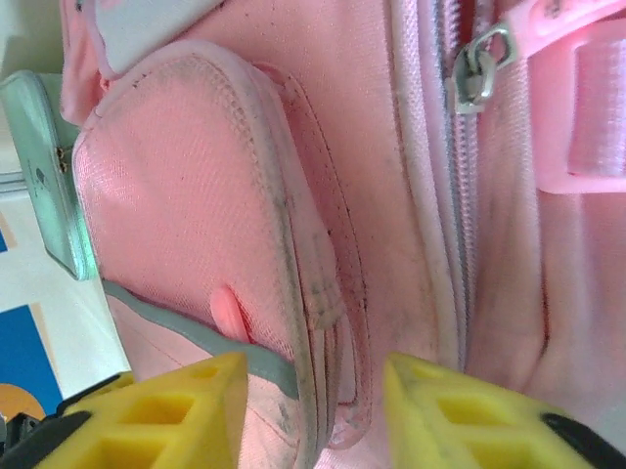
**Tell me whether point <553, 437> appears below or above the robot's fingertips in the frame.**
Point <553, 437> appears below the robot's fingertips in the frame.

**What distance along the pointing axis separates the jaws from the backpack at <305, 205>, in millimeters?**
Around 20mm to go.

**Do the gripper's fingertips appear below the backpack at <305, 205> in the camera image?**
Yes.

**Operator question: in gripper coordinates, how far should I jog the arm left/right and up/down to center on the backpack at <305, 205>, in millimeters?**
You'd move 3mm to the left and 36mm up.

